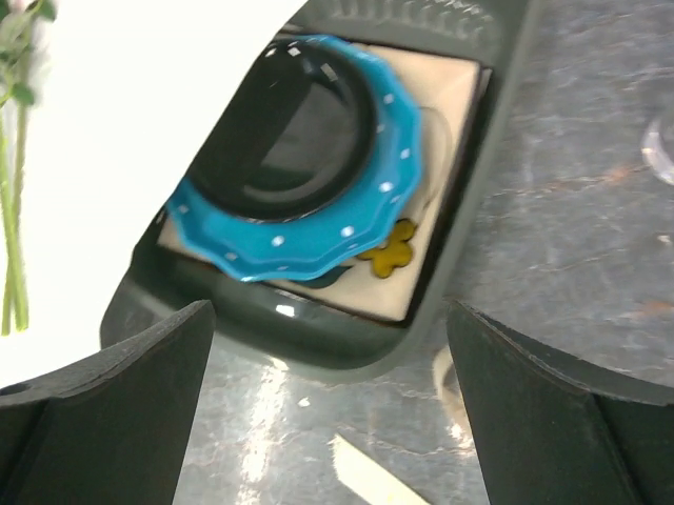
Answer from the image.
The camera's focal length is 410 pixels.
Distance from the claw tips to the dark green tray near (326, 344) is estimated at 167 millimeters.
The sideways correction needed to align the end effector with the white paper near (137, 79) is 167 millimeters left.
Looking down the gripper's axis, the fingertips are behind the white paper near (137, 79) by 264 millimeters.
